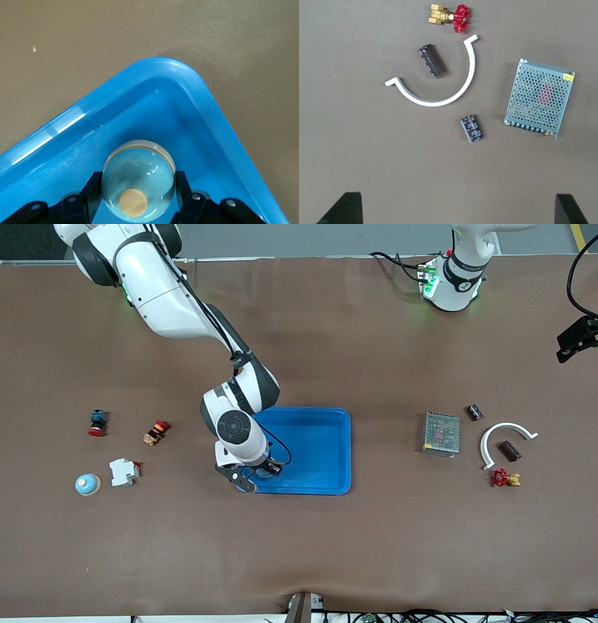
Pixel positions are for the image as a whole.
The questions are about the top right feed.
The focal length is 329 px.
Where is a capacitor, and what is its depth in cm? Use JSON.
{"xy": [431, 60], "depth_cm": 61.3}
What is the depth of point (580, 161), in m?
0.644
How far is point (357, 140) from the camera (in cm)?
67.2
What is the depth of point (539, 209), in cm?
66.3
